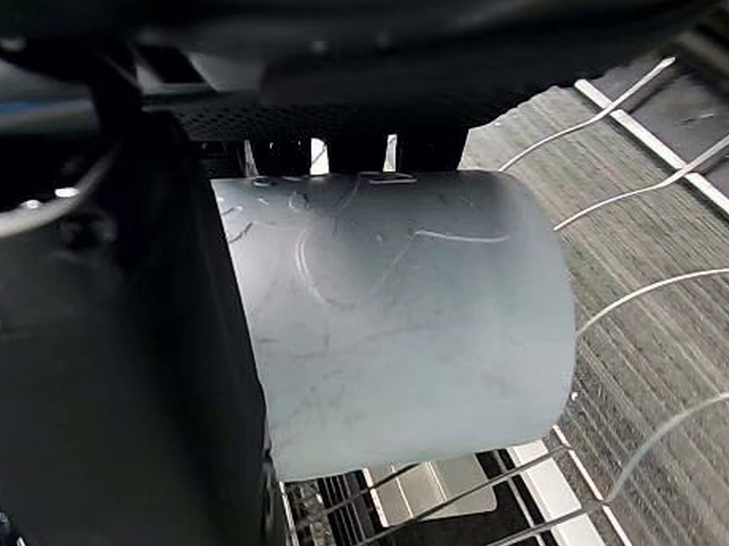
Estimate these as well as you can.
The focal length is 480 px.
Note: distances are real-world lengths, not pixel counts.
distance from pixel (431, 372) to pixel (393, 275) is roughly 1.9 centimetres
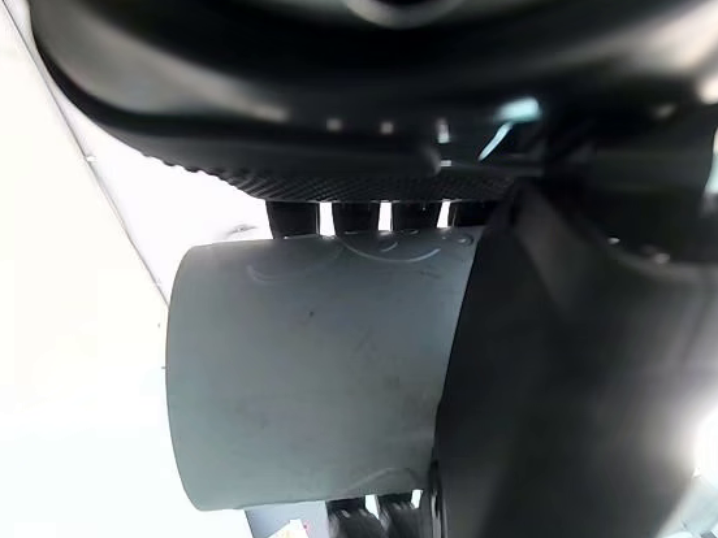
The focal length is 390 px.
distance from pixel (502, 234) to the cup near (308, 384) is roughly 4.6 centimetres
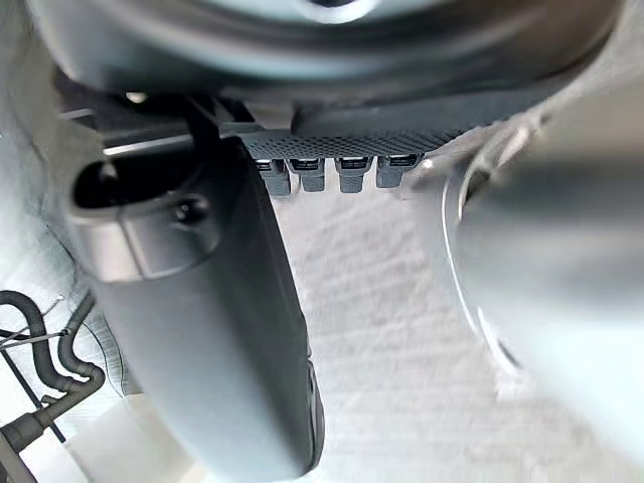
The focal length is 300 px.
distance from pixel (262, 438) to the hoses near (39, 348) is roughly 111.1 centimetres
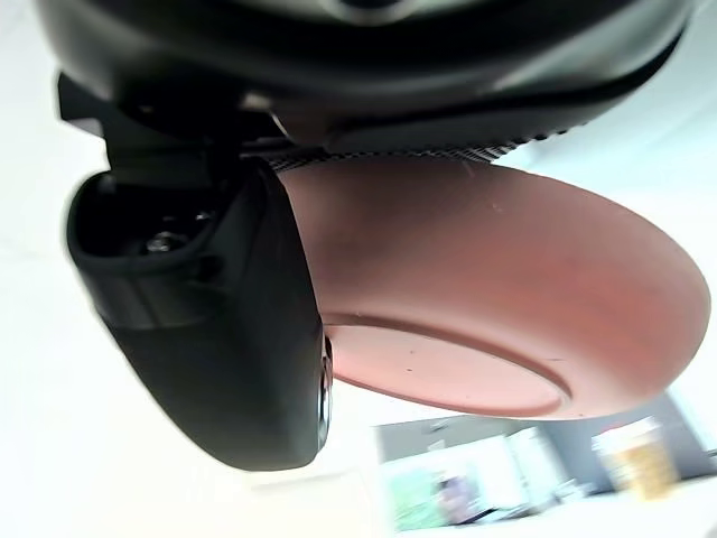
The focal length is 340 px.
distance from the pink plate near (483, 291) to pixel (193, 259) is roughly 6.4 centimetres
